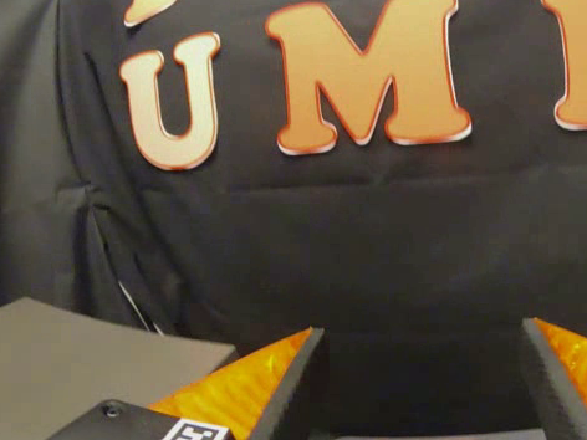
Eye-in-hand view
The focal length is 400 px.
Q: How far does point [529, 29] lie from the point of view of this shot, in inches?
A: roughly 21.3 in
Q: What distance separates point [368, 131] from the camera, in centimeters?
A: roughly 72.2 cm
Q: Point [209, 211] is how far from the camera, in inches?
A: roughly 36.9 in
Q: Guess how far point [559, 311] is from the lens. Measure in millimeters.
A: roughly 688 mm
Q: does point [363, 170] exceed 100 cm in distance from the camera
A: nope
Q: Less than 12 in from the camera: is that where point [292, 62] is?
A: nope
